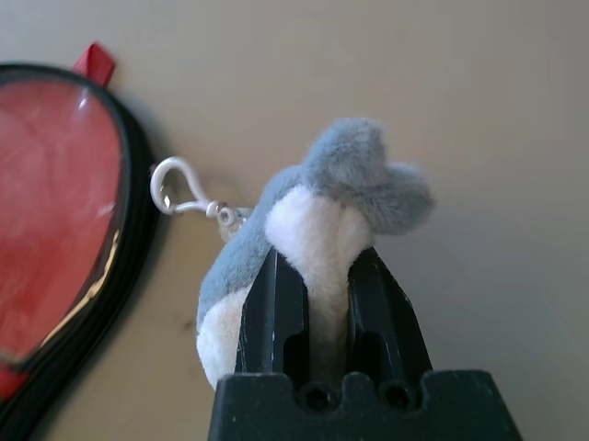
Q: What is the true 3D distance from the plush charm @ 308,248 to point 327,286?
A: Approx. 11 millimetres
Q: What is the true 3D distance from point 206,206 to point 306,282?
A: Approx. 105 millimetres
Q: What is the true 3D distance from point 371,181 to point 316,344?
A: Approx. 46 millimetres
Q: What is the true 3D distance from point 317,282 to point 302,264?
A: Approx. 6 millimetres
